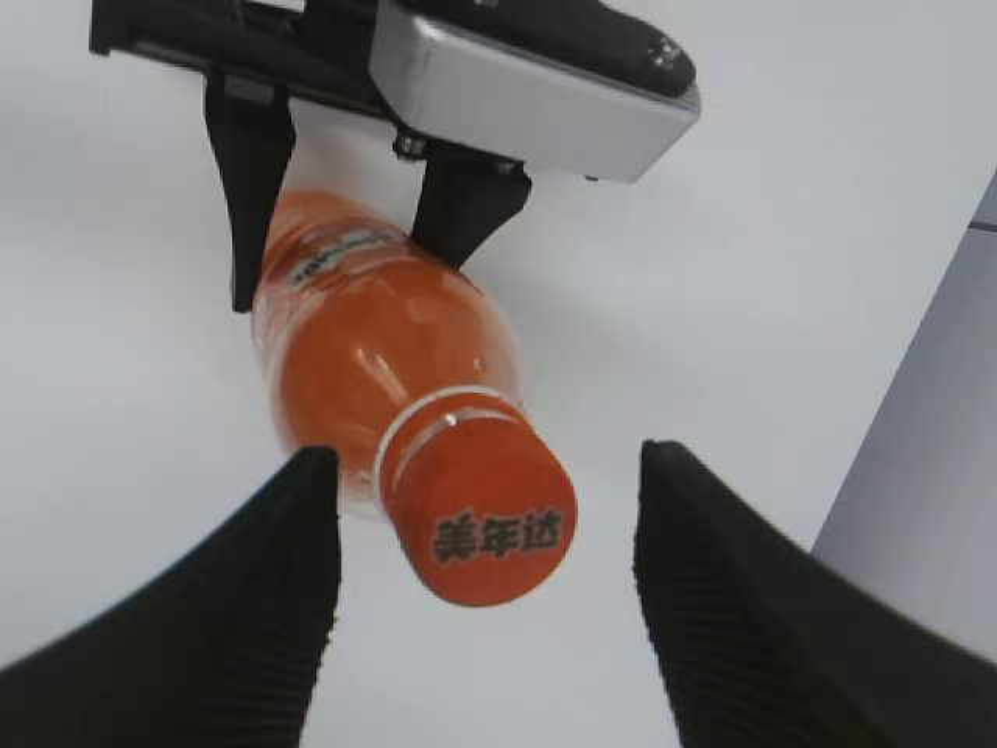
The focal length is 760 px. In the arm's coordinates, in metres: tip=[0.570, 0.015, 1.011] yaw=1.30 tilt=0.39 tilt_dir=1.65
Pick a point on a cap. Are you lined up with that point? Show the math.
Cap: at (488, 515)
Going straight down, the gripper lands at: (494, 506)
Error right in the picture ≈ -0.002 m
Error up in the picture ≈ -0.001 m
Picture right, in the arm's axes = (cos(yaw), sin(yaw)) = (cos(1.30), sin(1.30)) = (0.267, 0.964)
Picture up, in the arm's axes = (-sin(yaw), cos(yaw)) = (-0.964, 0.267)
Move = error right * picture right + error up * picture up = -0.002 * (0.267, 0.964) + (-0.001) * (-0.964, 0.267) = (0.000, -0.002) m
Goal = tip + move = (0.570, 0.015) + (0.000, -0.002) = (0.570, 0.013) m
Distance to move = sqrt(0.000^2 + (-0.002)^2) = 0.002 m
Lined up (within 0.02 m)? 0.002 < 0.02, so yes
